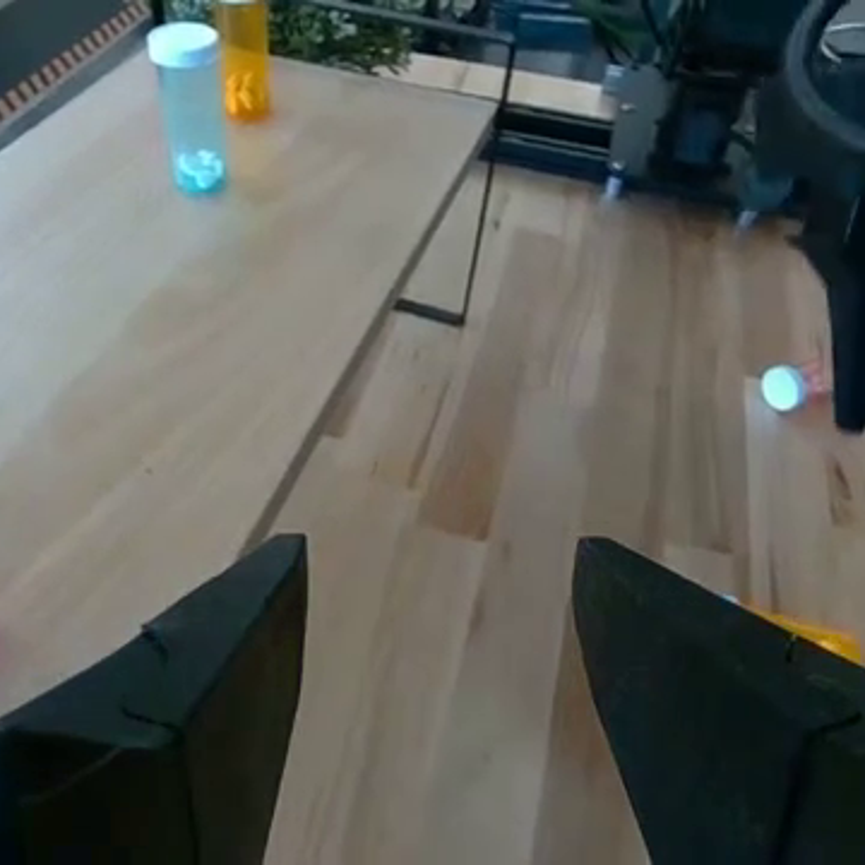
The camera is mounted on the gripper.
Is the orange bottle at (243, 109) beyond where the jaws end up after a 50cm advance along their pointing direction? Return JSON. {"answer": false}
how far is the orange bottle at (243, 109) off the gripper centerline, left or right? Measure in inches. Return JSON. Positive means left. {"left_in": 3.1}
